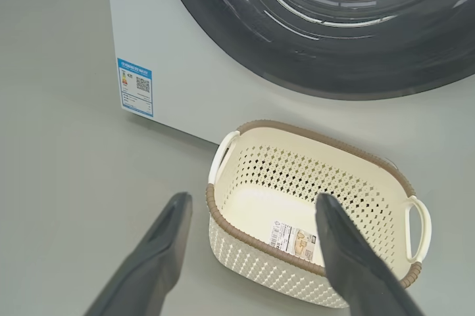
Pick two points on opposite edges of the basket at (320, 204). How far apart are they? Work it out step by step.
Actual size: about 24.0 cm
Endpoints: (288, 295), (343, 143)
Size in pixels = sqrt((343 - 288)^2 + (295 - 143)^2) = 162 px
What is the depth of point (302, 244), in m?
0.515
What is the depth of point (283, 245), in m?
0.505
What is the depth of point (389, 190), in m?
0.484
